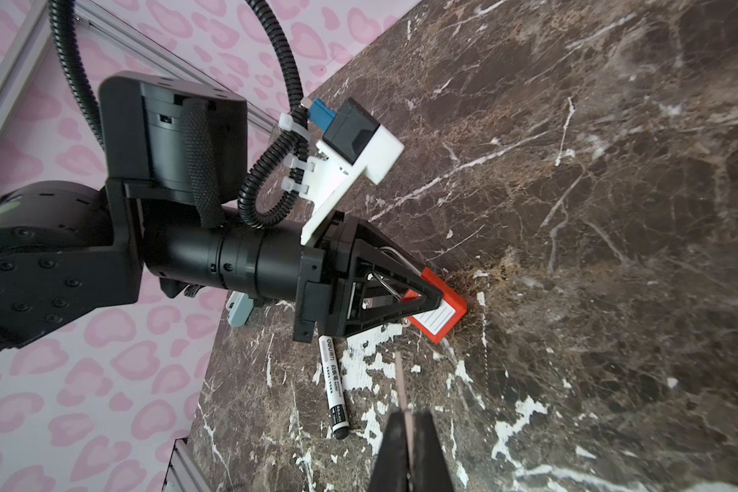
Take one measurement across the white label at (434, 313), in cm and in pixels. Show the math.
Real size ~ 2.7 cm
Edge pixels: (424, 326), (445, 301)
Size in pixels = sqrt((445 - 424)**2 + (326 - 301)**2) = 33 px
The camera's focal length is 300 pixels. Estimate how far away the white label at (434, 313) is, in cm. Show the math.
Distance from the camera = focal length * real size / size in pixels = 300 * 2.7 / 33 = 24.5 cm
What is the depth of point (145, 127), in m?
0.161
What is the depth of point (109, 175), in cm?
16.3
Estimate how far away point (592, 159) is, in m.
0.216
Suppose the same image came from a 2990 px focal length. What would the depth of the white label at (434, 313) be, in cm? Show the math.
Distance from the camera = focal length * real size / size in pixels = 2990 * 2.7 / 33 = 244.6 cm
